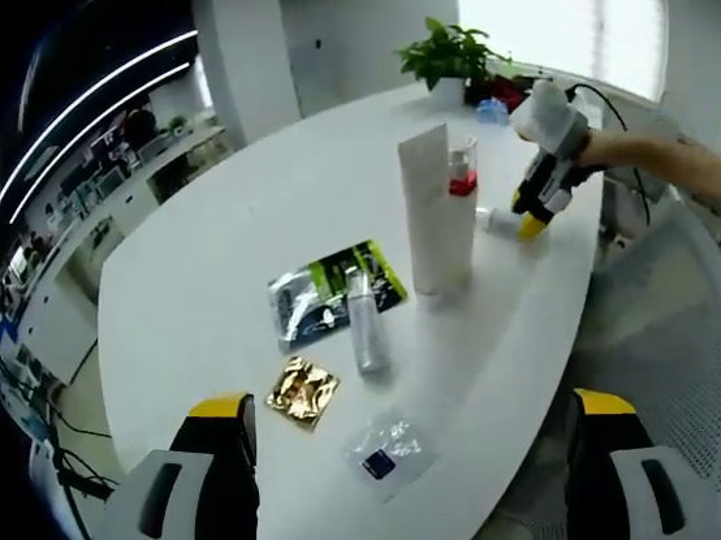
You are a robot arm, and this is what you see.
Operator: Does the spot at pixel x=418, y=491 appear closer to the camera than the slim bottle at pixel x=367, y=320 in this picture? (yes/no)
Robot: Yes.
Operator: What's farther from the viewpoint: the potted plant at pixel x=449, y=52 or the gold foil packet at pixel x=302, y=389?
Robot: The potted plant.
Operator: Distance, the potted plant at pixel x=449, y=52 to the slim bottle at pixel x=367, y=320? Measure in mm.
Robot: 985 millimeters.
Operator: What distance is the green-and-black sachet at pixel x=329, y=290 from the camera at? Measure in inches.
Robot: 13.3 inches.
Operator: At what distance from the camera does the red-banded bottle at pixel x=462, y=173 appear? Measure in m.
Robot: 0.221 meters.
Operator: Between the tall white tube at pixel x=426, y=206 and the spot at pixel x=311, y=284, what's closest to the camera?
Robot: The tall white tube at pixel x=426, y=206.
